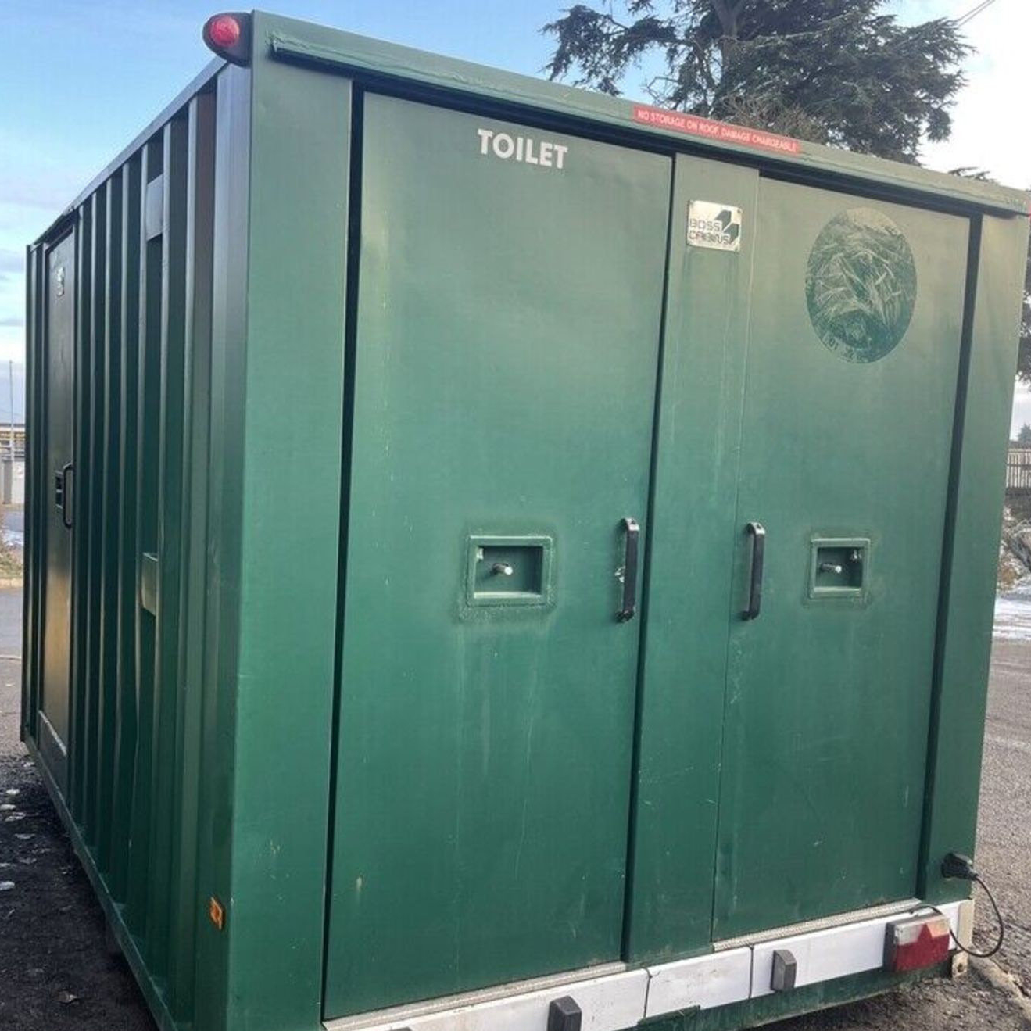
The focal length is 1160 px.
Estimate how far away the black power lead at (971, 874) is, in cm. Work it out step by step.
Edge pixels: (962, 854), (990, 958)
Actual size ≈ 34.8 cm
Size in pixels = √((990 - 962)² + (958 - 854)²) = 108 px
Distance = focal length · actual size / size in pixels = 1160 · 34.8 / 108 = 373.8 cm
